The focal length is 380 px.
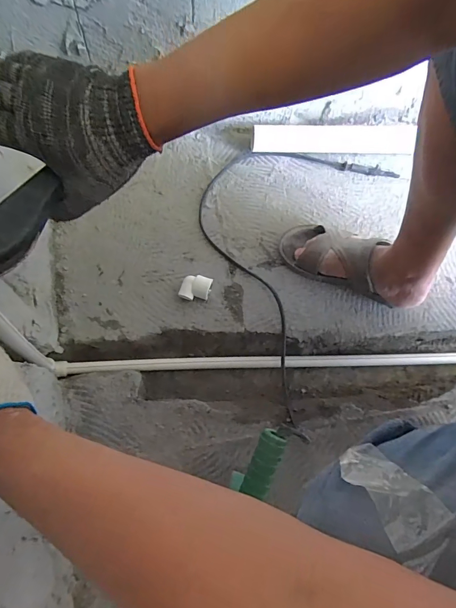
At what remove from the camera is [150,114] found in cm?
30.2

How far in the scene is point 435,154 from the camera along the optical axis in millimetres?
454

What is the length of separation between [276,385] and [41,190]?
20.42 inches

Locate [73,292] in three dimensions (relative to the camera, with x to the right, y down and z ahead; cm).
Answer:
(-27.4, -2.0, 66.3)

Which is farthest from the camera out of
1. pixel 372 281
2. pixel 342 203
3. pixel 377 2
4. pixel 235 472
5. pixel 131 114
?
pixel 342 203

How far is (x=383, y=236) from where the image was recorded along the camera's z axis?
2.492 ft

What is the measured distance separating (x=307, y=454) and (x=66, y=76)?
0.591 m

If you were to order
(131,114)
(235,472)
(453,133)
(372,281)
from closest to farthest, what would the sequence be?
(131,114)
(453,133)
(235,472)
(372,281)

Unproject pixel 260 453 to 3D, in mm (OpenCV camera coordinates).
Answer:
(41, 190, 482)

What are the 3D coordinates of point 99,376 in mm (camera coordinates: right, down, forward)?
(-214, 120, 622)

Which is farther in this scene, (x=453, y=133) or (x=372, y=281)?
(x=372, y=281)

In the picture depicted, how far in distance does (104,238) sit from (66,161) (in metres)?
0.422

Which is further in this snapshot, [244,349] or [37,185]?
[244,349]

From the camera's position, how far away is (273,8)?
10.12 inches

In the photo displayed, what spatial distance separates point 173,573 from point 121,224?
61.6 cm

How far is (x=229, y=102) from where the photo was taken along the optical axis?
0.980ft

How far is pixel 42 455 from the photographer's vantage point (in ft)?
0.769

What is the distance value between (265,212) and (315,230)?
4.29 inches

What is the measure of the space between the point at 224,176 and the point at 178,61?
0.497m

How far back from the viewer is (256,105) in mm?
302

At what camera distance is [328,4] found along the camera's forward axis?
250 millimetres

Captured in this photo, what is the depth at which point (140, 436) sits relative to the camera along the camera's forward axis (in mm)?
601
